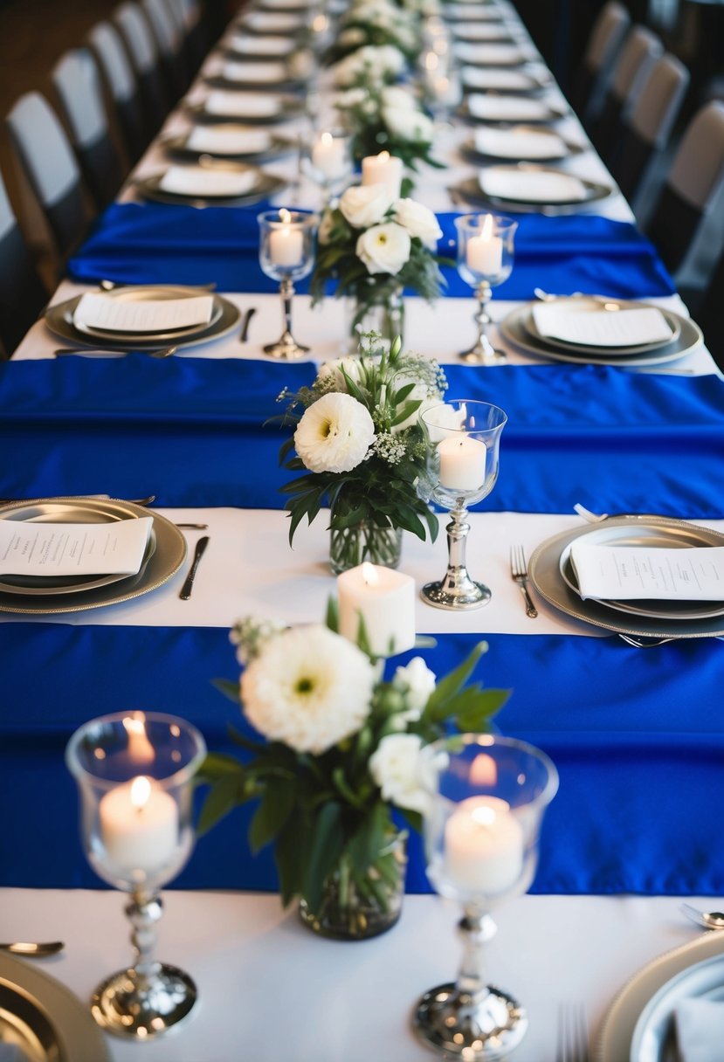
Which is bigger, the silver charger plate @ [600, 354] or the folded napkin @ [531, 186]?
silver charger plate
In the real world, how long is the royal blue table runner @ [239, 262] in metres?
0.88
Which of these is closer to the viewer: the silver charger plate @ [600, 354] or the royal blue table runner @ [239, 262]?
silver charger plate
